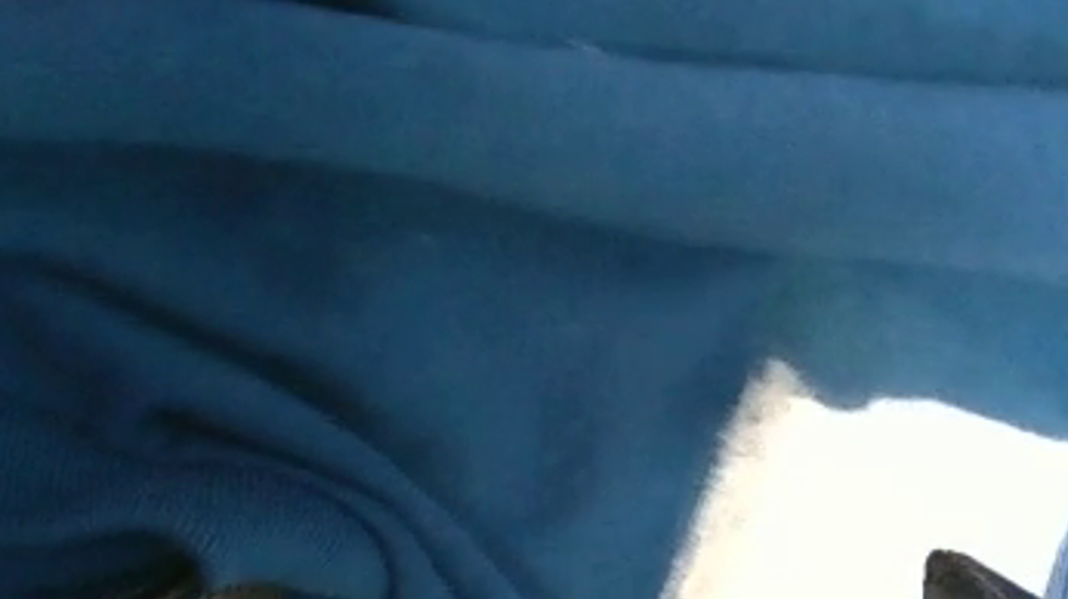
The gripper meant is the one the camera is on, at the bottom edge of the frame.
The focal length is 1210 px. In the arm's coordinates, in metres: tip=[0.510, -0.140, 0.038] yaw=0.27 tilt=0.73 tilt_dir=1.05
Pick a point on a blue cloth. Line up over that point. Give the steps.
Blue cloth: at (263, 128)
Where the gripper would land: (517, 513)
Offset right in the picture ≈ -0.029 m
Offset up in the picture ≈ 0.054 m
Picture right, in the arm's axes = (cos(yaw), sin(yaw)) = (cos(0.27), sin(0.27)) = (0.964, 0.267)
Picture up, in the arm's axes = (-sin(yaw), cos(yaw)) = (-0.267, 0.964)
Move = offset right × picture right + offset up × picture up = -0.029 × (0.964, 0.267) + 0.054 × (-0.267, 0.964) = (-0.042, 0.044) m
Target = tip + move = (0.510, -0.140) + (-0.042, 0.044) = (0.468, -0.096) m
Length of the move = √((-0.042)² + 0.044²) = 0.061 m
Lined up to begin with (within 0.02 m)? 0.061 ≥ 0.02, so no
